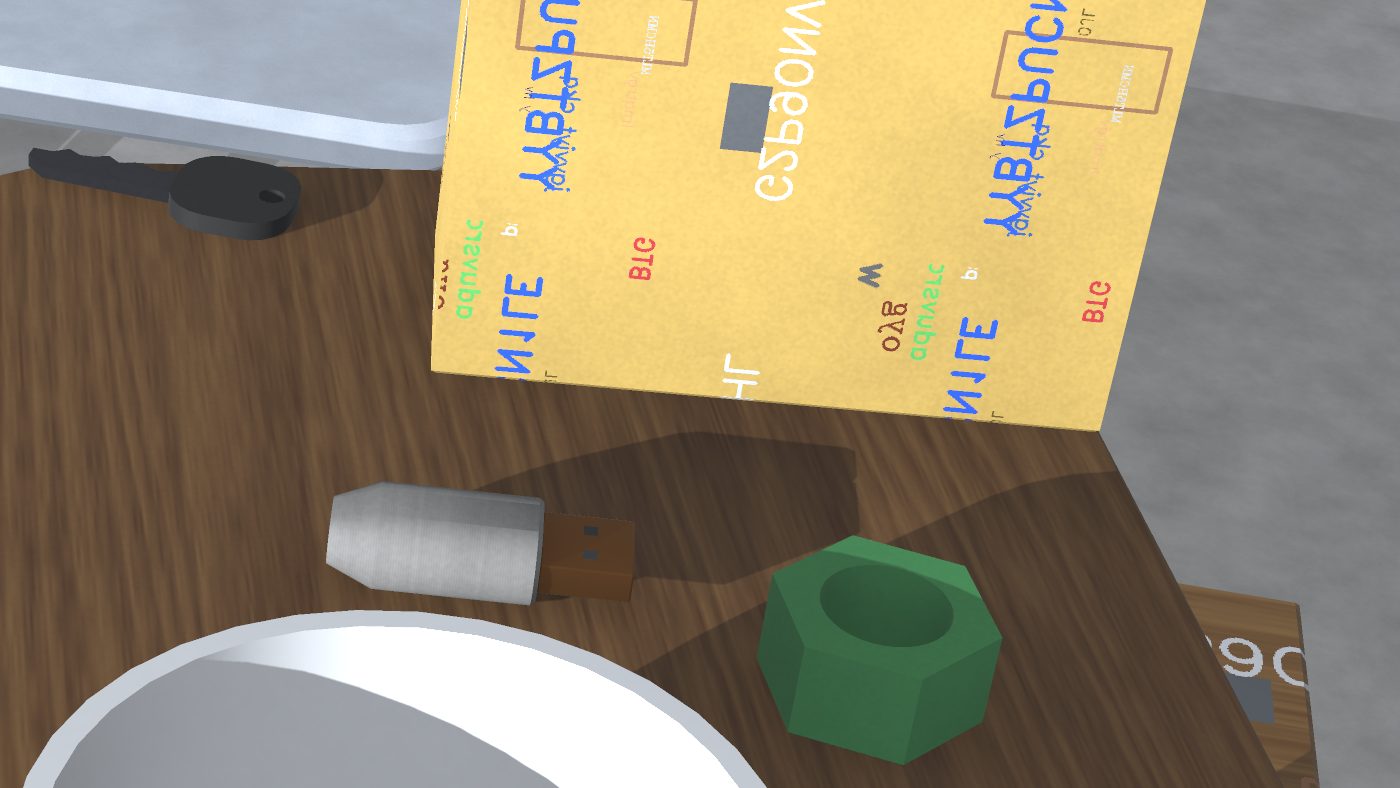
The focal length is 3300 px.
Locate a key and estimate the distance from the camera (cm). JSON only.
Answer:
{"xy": [191, 190], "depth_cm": 49.0}

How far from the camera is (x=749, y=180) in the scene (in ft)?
1.47

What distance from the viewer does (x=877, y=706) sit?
1.313 ft

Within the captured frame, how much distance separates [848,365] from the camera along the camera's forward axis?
465 mm

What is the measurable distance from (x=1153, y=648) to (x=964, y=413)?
0.05 metres

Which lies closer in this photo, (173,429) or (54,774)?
(54,774)

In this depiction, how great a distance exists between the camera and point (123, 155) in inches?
99.27

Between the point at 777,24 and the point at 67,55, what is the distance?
50.89 inches

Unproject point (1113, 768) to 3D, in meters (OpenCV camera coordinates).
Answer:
(0.051, 0.047, 0.409)

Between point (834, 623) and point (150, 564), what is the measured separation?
0.285 ft

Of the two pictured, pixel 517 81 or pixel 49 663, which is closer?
pixel 49 663

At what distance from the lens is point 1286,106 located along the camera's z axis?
113.19 inches

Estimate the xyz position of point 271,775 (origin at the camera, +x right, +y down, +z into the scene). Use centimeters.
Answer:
(-4.8, 4.3, 37.0)

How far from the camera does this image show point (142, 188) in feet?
1.61

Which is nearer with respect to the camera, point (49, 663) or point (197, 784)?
point (197, 784)

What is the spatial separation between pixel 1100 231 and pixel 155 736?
0.16 m

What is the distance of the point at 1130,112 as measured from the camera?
1.461 ft

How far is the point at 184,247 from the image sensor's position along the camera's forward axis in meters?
0.48
